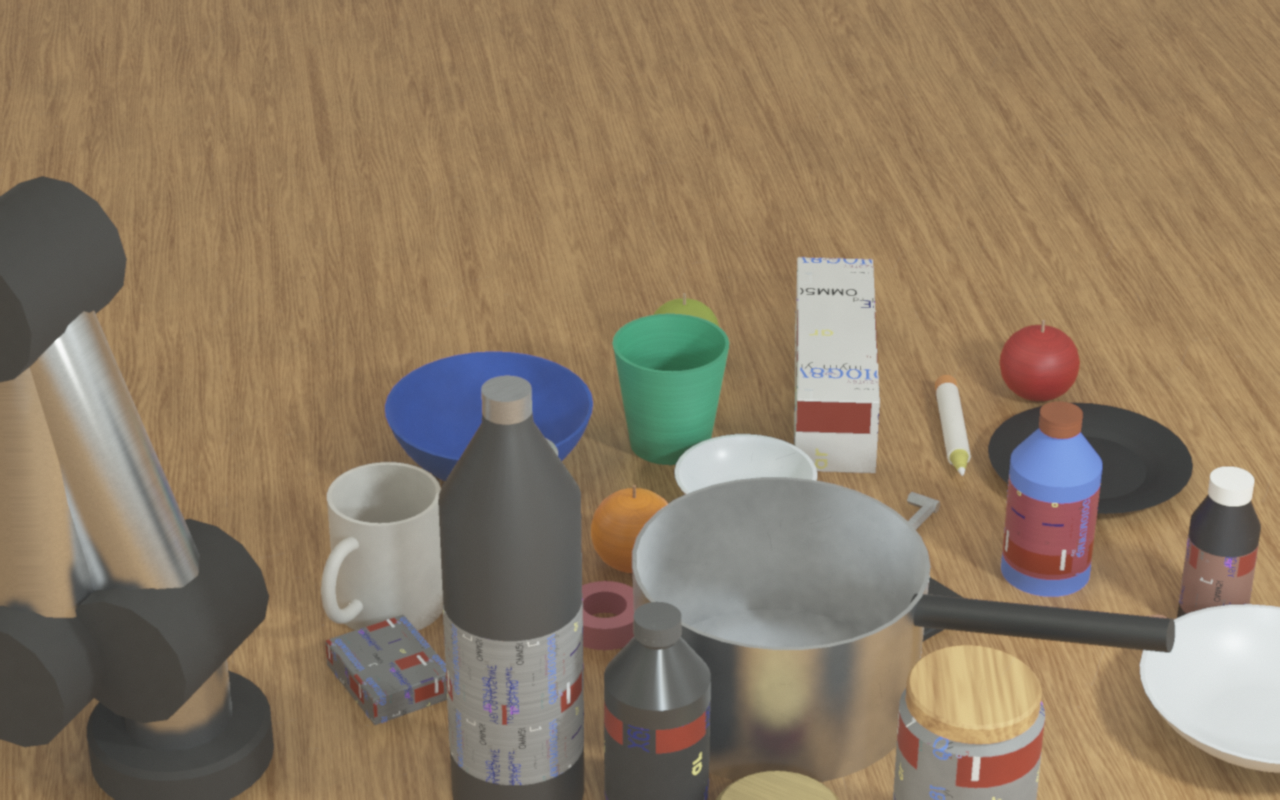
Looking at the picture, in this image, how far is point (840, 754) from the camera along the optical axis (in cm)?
173.7

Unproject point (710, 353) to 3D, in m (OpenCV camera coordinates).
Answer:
(0.056, -0.037, 2.078)

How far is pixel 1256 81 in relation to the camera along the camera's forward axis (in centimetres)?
267.2

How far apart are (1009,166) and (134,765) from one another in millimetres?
1151

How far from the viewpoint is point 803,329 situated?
6.947 ft

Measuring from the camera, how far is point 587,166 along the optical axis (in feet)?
8.23

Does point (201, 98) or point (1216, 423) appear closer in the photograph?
point (1216, 423)

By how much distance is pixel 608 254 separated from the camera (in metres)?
2.36

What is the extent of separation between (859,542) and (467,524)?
369mm

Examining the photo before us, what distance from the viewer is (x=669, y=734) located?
5.400 feet

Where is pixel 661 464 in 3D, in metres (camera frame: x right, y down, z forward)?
(0.017, 0.051, 2.069)

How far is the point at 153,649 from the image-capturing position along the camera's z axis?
1.65 meters

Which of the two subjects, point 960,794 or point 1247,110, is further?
point 1247,110

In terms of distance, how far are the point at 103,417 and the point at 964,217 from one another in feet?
3.40

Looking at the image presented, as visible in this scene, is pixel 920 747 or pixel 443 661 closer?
pixel 920 747

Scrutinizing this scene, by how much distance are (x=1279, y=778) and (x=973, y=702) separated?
11.18 inches

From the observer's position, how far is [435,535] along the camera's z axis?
6.110 feet
